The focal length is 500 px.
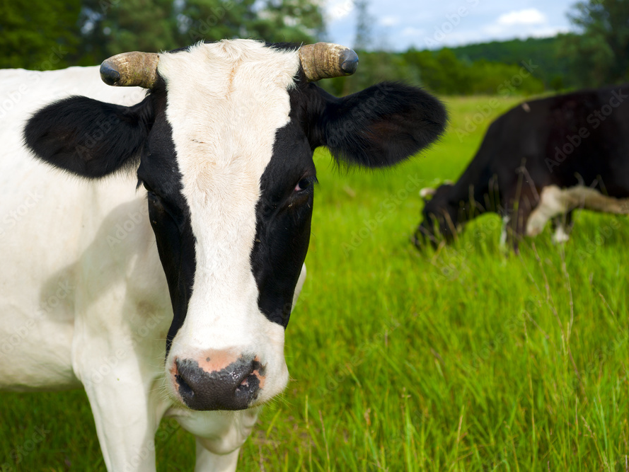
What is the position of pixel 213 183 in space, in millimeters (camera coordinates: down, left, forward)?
(-151, 293, 1449)

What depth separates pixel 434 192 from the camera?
7267 millimetres

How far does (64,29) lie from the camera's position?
91.8 ft

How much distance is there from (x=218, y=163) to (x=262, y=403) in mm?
701

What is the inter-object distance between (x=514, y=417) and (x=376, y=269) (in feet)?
8.69

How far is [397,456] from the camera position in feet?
6.92

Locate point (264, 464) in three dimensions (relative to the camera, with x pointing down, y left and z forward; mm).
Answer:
(1127, 245, 2479)

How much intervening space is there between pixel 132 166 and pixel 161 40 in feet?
89.6

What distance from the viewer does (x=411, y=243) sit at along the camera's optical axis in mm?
5724

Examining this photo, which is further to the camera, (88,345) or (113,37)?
(113,37)

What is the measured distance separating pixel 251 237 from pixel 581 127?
5572mm

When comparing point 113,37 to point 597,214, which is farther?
point 113,37

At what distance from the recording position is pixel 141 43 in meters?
25.9

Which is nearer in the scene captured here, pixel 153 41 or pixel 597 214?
pixel 597 214

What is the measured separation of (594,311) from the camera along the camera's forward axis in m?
3.29

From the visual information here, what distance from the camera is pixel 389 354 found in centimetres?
313

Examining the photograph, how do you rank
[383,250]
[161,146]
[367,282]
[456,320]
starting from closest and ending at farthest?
[161,146], [456,320], [367,282], [383,250]

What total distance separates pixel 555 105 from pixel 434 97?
5017mm

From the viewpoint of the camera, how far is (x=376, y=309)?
3.76m

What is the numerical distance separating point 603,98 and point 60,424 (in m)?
6.13

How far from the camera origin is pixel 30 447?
2.59 m

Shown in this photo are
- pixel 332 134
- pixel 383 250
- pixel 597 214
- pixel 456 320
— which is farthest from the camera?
pixel 597 214

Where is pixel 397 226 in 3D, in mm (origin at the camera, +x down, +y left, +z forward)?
(-137, -1154, 7007)
